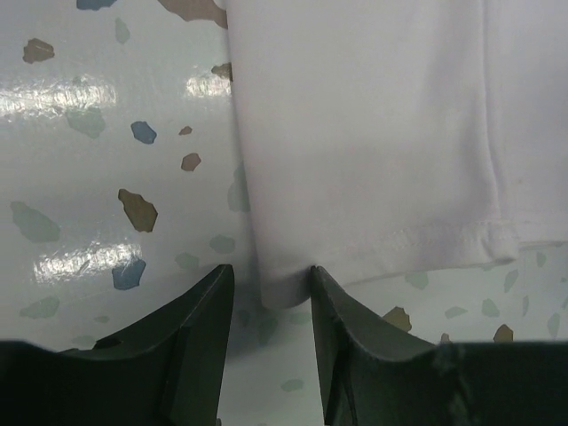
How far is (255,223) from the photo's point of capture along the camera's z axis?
149 millimetres

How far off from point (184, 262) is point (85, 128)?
6.4 centimetres

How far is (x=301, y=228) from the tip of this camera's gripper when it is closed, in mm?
24

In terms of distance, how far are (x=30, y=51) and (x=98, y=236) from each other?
0.069 meters

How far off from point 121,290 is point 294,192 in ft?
0.271

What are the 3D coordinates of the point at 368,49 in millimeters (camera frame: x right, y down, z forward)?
(35, -73, 151)

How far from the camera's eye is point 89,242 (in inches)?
5.29

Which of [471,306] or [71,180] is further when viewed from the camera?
[471,306]

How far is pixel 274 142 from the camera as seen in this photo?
145 millimetres

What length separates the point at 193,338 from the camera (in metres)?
0.082

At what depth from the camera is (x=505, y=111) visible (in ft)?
0.580

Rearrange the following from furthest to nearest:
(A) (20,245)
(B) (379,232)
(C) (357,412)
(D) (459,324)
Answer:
1. (D) (459,324)
2. (B) (379,232)
3. (A) (20,245)
4. (C) (357,412)

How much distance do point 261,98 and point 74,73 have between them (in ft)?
0.225

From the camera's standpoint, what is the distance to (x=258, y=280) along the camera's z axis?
156mm

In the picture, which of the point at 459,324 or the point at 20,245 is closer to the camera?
the point at 20,245

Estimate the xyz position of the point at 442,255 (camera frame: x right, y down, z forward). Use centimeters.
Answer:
(7.8, 2.0, 17.6)

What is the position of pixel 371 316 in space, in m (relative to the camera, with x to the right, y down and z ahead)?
(0.022, 0.026, 0.091)

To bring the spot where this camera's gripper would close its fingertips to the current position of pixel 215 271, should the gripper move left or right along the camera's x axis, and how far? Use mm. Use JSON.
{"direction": "left", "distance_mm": 21}

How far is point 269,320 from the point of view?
161mm

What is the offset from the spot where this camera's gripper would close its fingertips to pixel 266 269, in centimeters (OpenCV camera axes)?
(-0.2, -0.1, 0.4)

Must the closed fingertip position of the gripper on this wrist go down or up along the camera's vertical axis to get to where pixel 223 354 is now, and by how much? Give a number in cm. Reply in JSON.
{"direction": "down", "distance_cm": 2.5}

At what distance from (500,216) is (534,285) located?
0.060m

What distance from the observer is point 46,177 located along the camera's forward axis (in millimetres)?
127

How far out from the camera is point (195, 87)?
135 mm

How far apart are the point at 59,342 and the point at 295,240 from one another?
0.343 feet

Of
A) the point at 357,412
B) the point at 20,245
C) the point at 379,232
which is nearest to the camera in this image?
the point at 357,412

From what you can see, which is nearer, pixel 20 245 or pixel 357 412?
pixel 357 412
